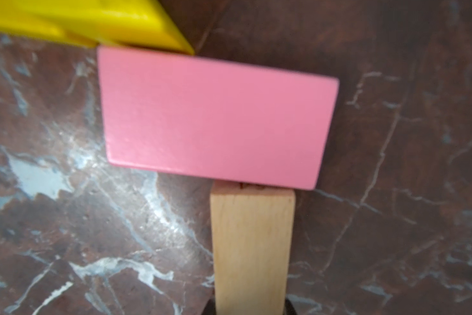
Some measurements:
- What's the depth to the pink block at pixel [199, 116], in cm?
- I'd estimate 6 cm.
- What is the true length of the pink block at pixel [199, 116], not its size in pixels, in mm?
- That's around 60 mm.
